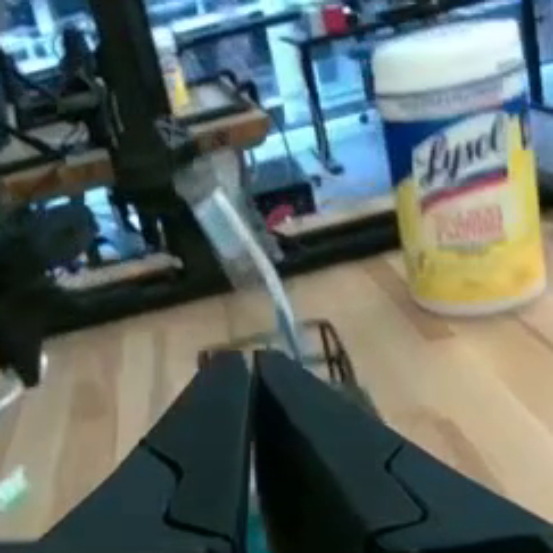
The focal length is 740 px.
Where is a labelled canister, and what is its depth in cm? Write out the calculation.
Pixel: (449, 67)
Opposite edges: (442, 27), (483, 313)
Size in pixels = √((483 − 442)² + (313 − 27)²) = 289 px
True size ≈ 21.2 cm
Depth = focal length × true size ÷ size in pixels = 740 × 21.2 ÷ 289 = 54.3 cm
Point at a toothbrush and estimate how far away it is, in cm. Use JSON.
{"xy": [7, 492], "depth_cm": 49.8}
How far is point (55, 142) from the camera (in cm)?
185.3
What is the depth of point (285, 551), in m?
0.085
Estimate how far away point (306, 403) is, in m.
0.086
